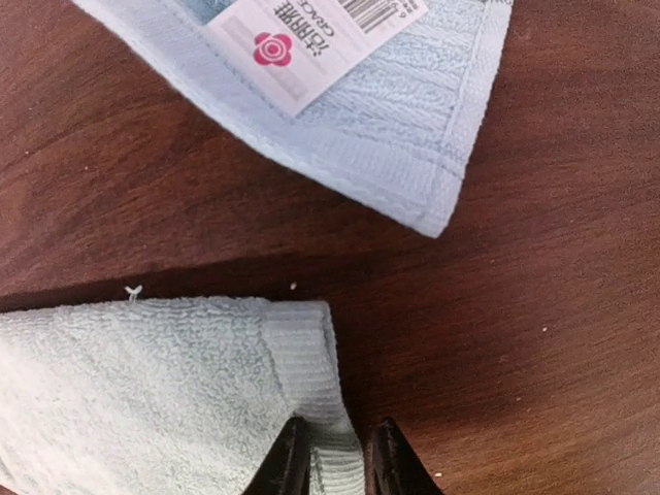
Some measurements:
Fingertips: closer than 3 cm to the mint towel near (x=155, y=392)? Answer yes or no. no
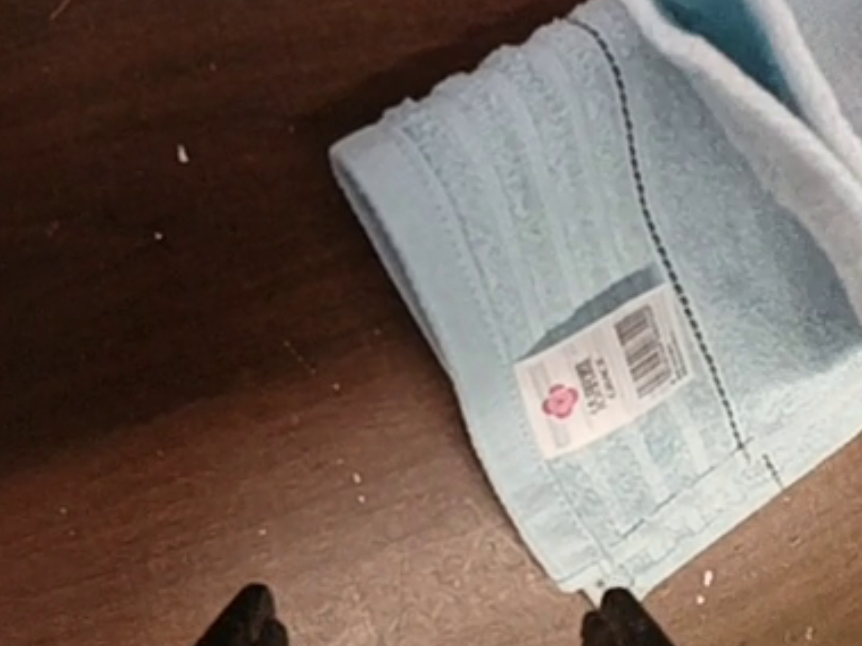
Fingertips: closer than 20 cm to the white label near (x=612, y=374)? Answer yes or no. yes
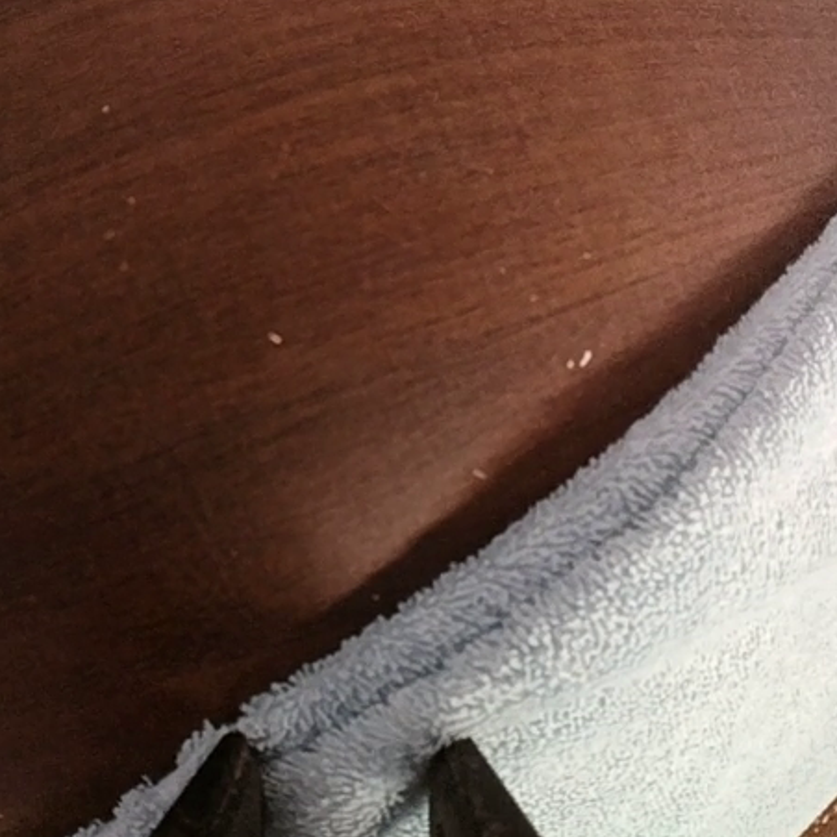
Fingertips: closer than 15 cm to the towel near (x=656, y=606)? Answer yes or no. yes
